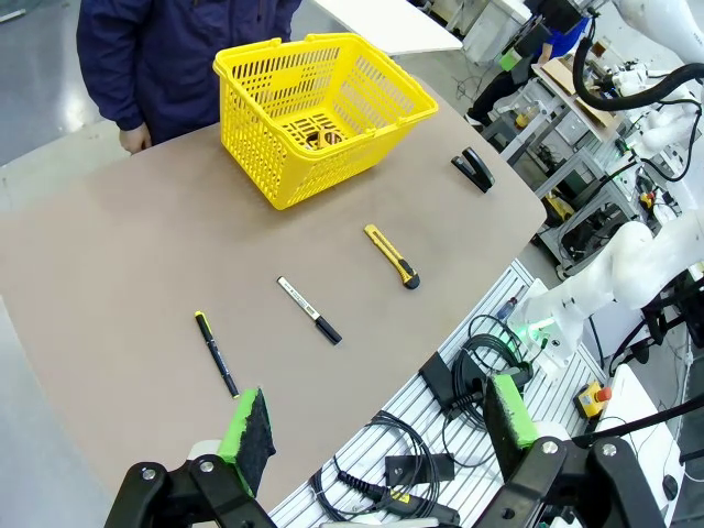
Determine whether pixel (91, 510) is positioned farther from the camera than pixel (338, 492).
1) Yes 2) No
1
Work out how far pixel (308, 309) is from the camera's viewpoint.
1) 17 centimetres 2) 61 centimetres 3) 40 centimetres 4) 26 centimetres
2
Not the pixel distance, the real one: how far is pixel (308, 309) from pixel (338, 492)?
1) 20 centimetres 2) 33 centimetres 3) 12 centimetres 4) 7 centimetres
2
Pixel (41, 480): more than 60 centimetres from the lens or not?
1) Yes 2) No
1
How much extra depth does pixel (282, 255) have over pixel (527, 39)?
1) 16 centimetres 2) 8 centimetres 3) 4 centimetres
1
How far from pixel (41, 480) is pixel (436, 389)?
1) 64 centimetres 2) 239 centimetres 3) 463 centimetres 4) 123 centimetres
4
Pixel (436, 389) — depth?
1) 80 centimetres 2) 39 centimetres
1
